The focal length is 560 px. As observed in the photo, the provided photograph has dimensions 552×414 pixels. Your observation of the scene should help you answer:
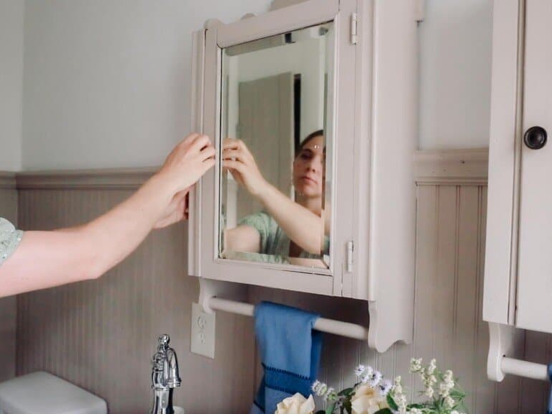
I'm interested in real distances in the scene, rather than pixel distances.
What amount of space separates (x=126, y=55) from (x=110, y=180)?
32 cm

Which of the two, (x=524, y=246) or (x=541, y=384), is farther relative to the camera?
(x=541, y=384)

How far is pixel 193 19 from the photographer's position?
127 centimetres

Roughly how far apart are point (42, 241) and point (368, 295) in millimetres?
475

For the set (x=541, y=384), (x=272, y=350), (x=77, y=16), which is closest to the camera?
(x=541, y=384)

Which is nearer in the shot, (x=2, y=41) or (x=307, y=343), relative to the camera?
(x=307, y=343)

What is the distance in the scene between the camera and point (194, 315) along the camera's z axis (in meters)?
1.27

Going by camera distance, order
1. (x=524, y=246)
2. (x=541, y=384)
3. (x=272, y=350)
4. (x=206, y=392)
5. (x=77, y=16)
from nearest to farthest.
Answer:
(x=524, y=246) → (x=541, y=384) → (x=272, y=350) → (x=206, y=392) → (x=77, y=16)

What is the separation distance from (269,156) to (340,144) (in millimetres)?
146

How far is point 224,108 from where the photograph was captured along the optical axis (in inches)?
39.0

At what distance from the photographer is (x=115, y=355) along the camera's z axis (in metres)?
1.48

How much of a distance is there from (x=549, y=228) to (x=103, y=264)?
0.64 meters

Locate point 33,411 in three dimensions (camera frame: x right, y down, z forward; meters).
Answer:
(-0.58, 0.49, 1.39)

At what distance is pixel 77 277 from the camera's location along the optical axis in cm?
87

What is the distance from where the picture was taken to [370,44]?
2.64ft

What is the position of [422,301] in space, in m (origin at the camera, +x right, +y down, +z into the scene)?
(0.24, 0.15, 0.91)

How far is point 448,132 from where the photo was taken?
0.88 meters

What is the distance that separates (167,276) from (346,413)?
648 millimetres

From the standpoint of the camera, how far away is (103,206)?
149 cm

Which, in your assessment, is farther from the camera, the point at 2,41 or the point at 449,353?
the point at 2,41

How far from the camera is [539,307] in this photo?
25.7 inches

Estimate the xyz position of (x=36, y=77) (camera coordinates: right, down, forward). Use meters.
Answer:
(-0.73, -0.39, 1.75)

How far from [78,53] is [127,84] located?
9.9 inches
